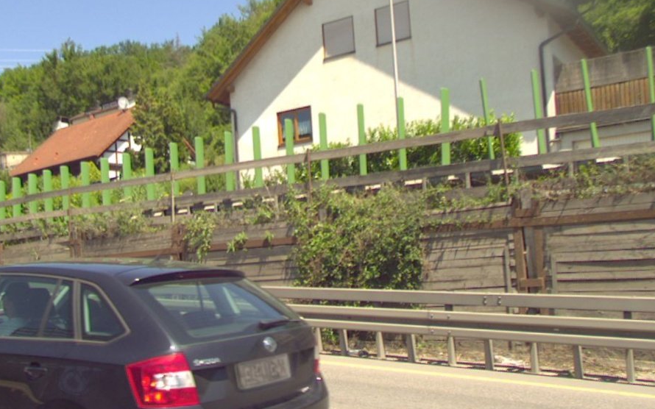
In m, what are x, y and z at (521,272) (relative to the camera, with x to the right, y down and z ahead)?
(2.50, 0.89, 10.32)

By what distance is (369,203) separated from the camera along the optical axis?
11.5 metres

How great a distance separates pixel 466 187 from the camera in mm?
10862

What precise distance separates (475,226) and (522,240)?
0.63 m

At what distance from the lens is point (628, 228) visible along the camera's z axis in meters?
9.64

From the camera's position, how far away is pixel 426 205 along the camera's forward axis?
10.9 m

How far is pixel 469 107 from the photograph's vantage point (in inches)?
965

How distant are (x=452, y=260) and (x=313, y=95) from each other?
1706 centimetres

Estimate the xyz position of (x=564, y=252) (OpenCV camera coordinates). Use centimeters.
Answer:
(294, 61, 1004)

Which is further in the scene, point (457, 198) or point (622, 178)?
point (457, 198)

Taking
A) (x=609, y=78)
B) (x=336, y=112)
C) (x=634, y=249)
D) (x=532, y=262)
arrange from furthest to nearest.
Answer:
(x=336, y=112) > (x=609, y=78) > (x=532, y=262) > (x=634, y=249)

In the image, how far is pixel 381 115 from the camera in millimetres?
25838

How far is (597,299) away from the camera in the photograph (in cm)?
881

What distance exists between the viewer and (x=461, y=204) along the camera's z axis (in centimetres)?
1088

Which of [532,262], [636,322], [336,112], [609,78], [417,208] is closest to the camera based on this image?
[636,322]

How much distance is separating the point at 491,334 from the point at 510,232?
285 inches

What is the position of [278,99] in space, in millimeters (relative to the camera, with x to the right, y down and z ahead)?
(-1892, -3789, 27706)

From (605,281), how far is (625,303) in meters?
1.19

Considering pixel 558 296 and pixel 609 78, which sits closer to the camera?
pixel 558 296

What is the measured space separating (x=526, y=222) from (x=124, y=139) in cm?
3959

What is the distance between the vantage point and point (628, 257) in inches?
380

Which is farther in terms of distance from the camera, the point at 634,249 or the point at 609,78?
the point at 609,78

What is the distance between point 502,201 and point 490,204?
0.15 metres
